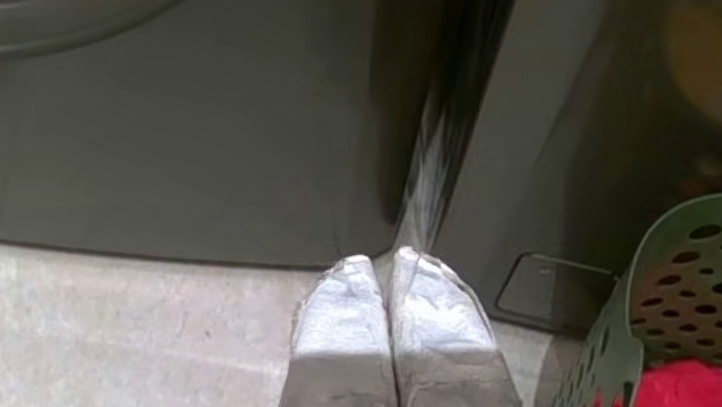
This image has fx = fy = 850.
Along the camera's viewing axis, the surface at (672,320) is 25 inches out.
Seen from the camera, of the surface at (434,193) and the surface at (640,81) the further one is the surface at (434,193).
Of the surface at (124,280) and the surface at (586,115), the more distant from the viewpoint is the surface at (124,280).
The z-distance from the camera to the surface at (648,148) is 21 inches.
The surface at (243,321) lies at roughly 30 inches from the camera.
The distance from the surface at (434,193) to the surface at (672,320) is 9 inches.
